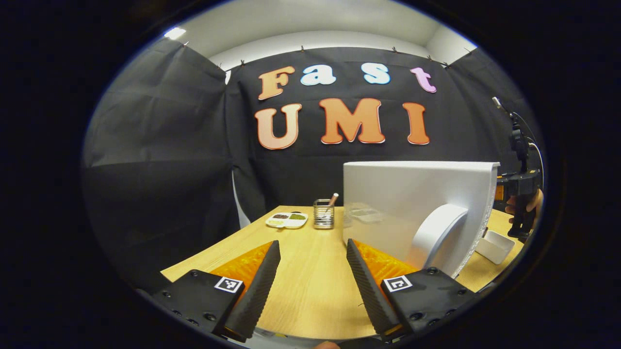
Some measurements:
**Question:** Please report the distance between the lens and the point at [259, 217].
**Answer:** 107.1 cm

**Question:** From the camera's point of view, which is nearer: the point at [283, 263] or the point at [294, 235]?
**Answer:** the point at [283, 263]

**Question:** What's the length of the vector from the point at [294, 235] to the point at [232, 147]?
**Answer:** 80.5 cm

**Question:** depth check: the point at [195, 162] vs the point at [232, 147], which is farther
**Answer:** the point at [232, 147]

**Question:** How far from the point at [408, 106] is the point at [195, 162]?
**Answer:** 127.3 cm

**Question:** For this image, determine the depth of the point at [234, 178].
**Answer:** 97.1 cm

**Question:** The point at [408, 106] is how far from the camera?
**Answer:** 72.1 cm

